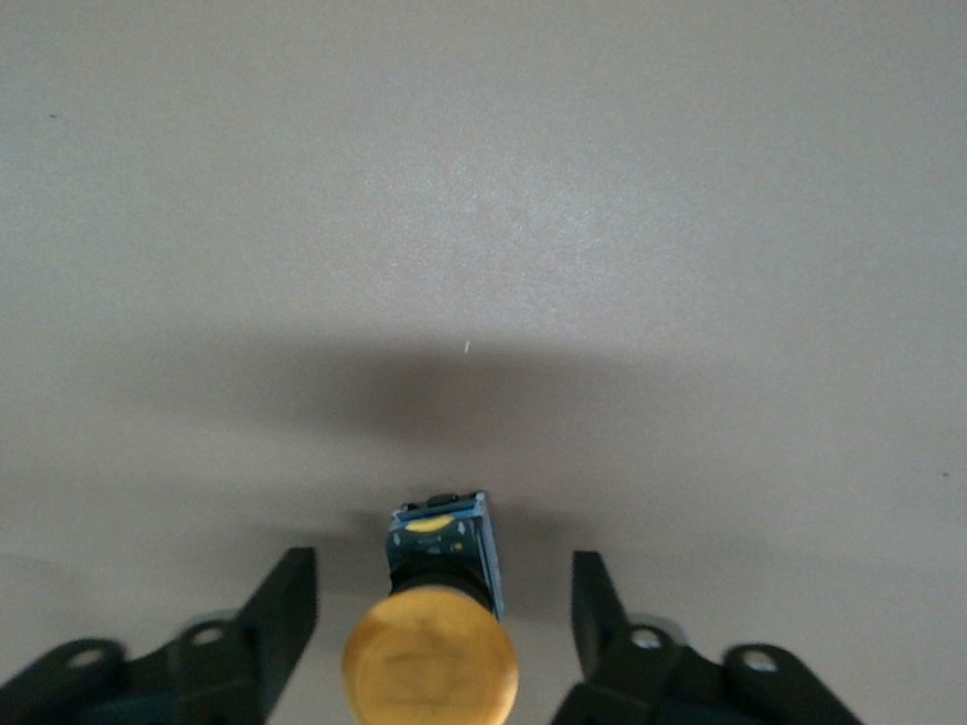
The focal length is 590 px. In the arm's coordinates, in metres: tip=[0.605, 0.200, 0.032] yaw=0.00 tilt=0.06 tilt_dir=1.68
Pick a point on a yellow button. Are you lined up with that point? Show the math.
Yellow button: at (431, 662)
Going straight down, the gripper lands at: (448, 577)
Gap right in the image ≈ -0.001 m
Gap up in the image ≈ 0.001 m
Image right, in the arm's axes = (cos(yaw), sin(yaw)) = (cos(0.00), sin(0.00)) = (1.000, 0.000)
Image up, in the arm's axes = (-sin(yaw), cos(yaw)) = (0.000, 1.000)
Move = gap right * image right + gap up * image up = -0.001 * (1.000, 0.000) + 0.001 * (0.000, 1.000) = (-0.001, 0.001) m
Target = tip + move = (0.605, 0.200) + (-0.001, 0.001) = (0.604, 0.201) m
Length of the move = sqrt((-0.001)^2 + 0.001^2) = 0.001 m
Lined up (within 0.02 m)? 0.001 < 0.02, so yes
